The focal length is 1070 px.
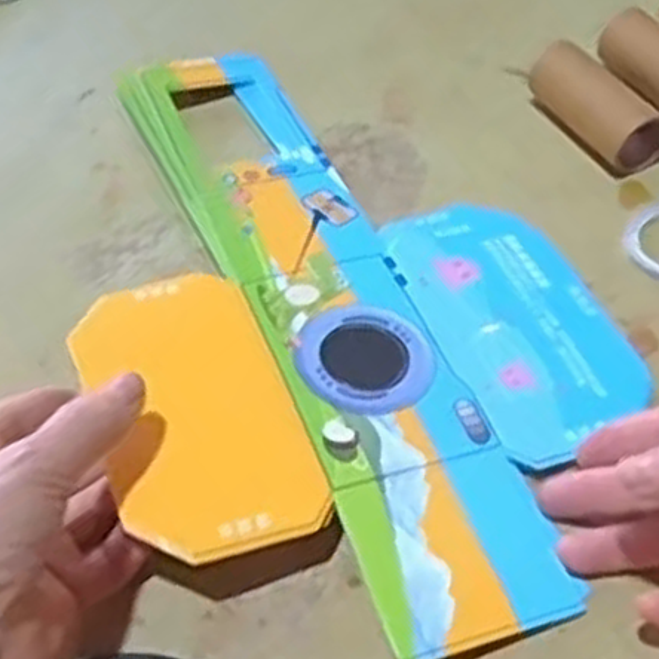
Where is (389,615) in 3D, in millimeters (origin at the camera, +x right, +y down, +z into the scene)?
(20, 97, 365)

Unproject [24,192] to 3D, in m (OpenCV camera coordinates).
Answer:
(-0.157, -0.071, 0.544)

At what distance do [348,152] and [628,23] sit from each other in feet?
0.534

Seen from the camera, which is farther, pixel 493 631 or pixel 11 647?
pixel 493 631

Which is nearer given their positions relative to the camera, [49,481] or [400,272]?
[49,481]

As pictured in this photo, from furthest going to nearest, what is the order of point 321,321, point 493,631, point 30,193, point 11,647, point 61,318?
point 30,193, point 61,318, point 321,321, point 493,631, point 11,647

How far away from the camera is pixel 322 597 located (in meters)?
0.390

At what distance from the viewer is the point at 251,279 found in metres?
0.457

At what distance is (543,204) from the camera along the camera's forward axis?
509 millimetres

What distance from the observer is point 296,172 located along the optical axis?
0.513 meters

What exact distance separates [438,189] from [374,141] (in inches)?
1.91

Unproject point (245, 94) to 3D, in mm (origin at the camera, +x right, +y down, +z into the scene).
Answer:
(-45, -127, 571)

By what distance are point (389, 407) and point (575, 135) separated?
20.1cm

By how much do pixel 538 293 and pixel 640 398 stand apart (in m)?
0.064

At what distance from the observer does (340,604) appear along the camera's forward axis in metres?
0.388

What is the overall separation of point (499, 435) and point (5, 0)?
43.2 cm

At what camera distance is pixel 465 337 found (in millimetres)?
444

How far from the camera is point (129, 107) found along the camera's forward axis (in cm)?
55.9

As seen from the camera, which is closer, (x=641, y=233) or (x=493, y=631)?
(x=493, y=631)

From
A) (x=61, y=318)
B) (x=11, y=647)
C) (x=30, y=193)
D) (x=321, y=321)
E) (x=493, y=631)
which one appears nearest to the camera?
(x=11, y=647)

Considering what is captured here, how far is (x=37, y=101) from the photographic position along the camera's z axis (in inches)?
23.31

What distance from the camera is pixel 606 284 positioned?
479 mm

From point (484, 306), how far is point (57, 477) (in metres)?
0.203
